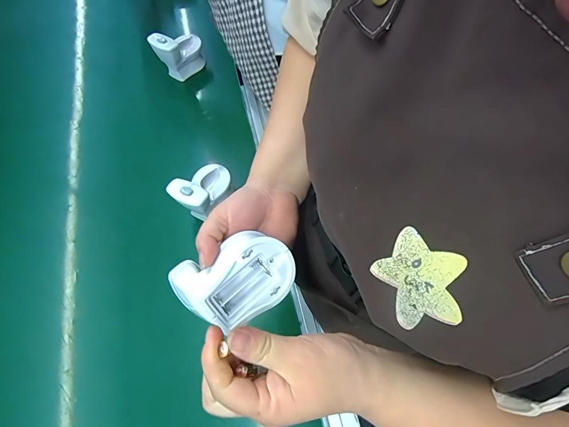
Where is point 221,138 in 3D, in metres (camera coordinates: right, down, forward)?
(-0.183, -0.218, 1.002)

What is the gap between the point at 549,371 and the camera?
18.0 centimetres

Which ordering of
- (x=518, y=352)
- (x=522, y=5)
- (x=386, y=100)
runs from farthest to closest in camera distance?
(x=386, y=100), (x=518, y=352), (x=522, y=5)

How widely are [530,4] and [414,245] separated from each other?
140 millimetres

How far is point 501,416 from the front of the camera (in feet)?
0.777

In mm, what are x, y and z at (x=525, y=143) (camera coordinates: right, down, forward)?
(121, -35, 173)

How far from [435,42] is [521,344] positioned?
0.172 meters

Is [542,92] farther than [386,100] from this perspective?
No

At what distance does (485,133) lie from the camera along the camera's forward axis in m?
0.186

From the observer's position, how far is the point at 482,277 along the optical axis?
19.8cm

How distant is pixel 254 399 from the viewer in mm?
226

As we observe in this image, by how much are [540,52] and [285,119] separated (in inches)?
9.56

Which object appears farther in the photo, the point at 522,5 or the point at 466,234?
the point at 466,234

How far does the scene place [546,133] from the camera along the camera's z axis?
0.543 feet

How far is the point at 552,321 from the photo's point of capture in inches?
6.78

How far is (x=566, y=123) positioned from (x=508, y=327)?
0.109m

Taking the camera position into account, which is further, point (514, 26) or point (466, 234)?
point (466, 234)

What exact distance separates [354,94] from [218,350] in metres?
0.200

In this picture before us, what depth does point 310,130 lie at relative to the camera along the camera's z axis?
0.296 metres

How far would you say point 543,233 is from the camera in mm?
171

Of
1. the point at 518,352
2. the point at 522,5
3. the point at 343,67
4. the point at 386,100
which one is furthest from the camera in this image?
the point at 343,67

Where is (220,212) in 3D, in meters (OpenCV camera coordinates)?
(-0.062, -0.001, 0.332)

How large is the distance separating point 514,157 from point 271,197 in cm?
21.7
